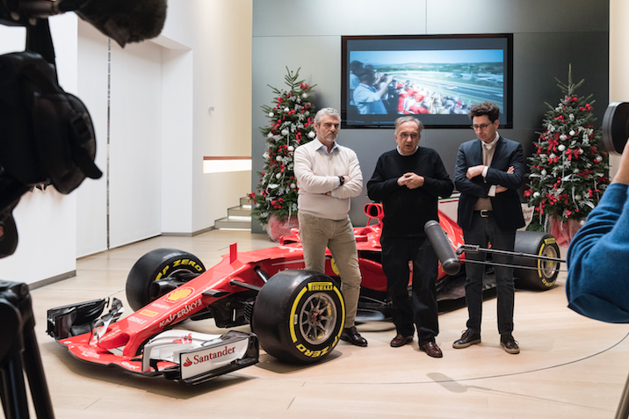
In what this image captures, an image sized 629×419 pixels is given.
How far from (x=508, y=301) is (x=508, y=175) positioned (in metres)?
0.86

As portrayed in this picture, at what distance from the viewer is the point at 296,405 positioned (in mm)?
2745

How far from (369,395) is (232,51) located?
1030 centimetres

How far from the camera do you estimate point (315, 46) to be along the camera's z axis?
9.24 metres

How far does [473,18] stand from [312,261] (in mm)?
6633

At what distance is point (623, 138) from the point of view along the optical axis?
137cm

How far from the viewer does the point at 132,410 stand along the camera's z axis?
105 inches

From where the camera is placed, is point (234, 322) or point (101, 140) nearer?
point (234, 322)

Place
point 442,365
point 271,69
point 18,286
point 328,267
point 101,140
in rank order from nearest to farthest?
point 18,286 → point 442,365 → point 328,267 → point 101,140 → point 271,69

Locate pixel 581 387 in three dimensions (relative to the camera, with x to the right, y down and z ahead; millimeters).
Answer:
(1448, 969, 2995)

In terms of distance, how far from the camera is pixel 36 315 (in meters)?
4.25

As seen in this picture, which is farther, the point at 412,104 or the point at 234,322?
the point at 412,104

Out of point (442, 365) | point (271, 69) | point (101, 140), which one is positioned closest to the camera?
point (442, 365)

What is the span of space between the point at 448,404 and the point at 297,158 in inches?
74.3

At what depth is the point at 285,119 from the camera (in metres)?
8.85

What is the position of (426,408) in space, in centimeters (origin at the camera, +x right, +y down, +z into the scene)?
(55, 98, 273)

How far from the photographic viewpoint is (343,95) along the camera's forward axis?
9.12 meters

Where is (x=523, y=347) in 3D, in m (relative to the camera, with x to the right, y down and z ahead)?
(1.42, 0.94, 3.77)

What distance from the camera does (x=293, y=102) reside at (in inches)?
351

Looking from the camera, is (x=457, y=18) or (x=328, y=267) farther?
(x=457, y=18)

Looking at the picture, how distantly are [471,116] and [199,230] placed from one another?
22.5 feet

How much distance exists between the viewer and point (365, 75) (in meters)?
9.04

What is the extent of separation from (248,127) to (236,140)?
3.77 ft
